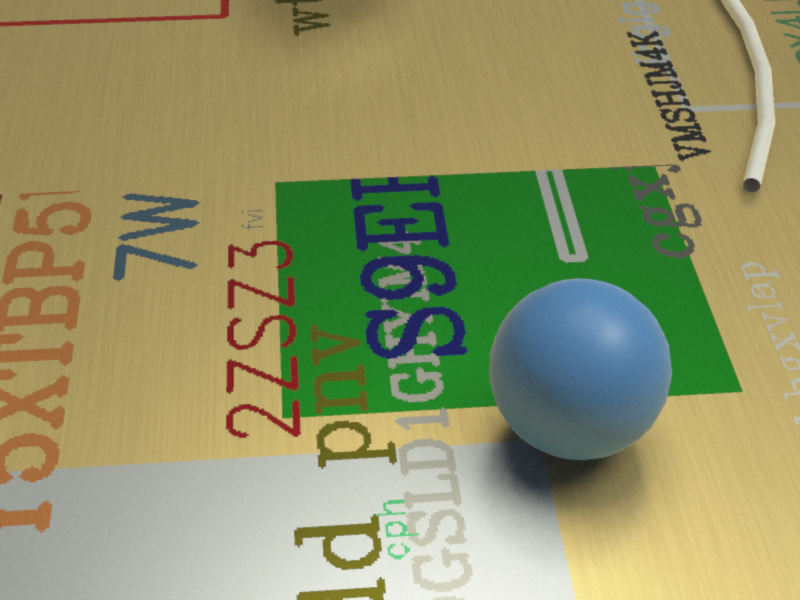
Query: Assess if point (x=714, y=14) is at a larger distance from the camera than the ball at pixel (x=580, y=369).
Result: Yes
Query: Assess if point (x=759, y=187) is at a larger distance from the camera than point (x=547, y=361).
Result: Yes
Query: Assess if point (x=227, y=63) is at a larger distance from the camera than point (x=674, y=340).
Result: Yes
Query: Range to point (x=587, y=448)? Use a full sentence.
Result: Point (x=587, y=448) appears at a camera distance of 0.30 m.
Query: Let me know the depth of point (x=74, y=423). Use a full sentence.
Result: The camera is separated from point (x=74, y=423) by 0.33 m.
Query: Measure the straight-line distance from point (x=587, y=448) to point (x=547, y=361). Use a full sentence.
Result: distance from point (x=587, y=448) to point (x=547, y=361) is roughly 0.02 m
